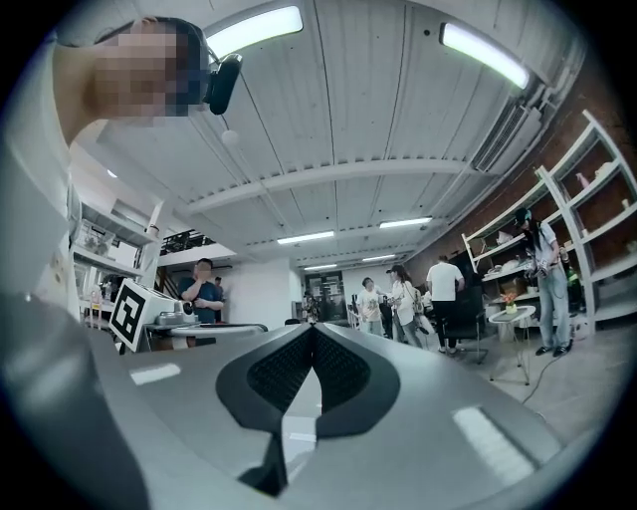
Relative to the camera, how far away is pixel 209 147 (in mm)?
1438

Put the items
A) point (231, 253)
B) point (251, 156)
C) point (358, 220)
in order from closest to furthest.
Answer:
1. point (251, 156)
2. point (358, 220)
3. point (231, 253)

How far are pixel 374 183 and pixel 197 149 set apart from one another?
2.707 metres

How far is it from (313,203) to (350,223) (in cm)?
127.3

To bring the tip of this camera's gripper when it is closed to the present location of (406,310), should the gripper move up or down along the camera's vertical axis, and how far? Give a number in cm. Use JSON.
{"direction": "down", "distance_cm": 79.1}

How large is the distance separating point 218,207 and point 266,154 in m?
1.546

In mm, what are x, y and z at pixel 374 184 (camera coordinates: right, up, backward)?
(1029, 1166, -2406)

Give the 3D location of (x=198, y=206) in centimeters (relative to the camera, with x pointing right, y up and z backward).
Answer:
(-206.0, 79.1, -220.9)

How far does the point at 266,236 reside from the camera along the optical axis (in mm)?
3889

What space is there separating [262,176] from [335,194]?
1.290 metres

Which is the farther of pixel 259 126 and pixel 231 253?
pixel 231 253

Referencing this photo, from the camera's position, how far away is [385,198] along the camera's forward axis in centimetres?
278.0

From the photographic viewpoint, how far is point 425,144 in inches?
62.38

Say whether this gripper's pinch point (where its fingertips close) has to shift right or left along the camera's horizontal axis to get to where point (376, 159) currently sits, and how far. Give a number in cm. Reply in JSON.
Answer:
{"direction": "right", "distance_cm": 88.6}

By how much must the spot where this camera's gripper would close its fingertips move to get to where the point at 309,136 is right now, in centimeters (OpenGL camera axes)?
(-7.2, 142.3, -144.2)

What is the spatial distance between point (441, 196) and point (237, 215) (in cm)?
447.1

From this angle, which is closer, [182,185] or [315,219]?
[182,185]

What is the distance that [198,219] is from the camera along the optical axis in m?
2.594

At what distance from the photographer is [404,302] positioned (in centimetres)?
192.6

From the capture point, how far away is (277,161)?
1845mm

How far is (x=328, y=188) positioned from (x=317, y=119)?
1192 millimetres

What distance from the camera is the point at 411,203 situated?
2.947 m

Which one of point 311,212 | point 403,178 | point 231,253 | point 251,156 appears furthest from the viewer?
point 231,253

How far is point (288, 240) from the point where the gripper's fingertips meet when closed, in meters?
3.074

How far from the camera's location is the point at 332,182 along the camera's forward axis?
232.0cm

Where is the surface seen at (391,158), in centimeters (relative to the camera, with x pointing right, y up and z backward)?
(111.2, 135.8, -186.9)

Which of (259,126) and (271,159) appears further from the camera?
(271,159)
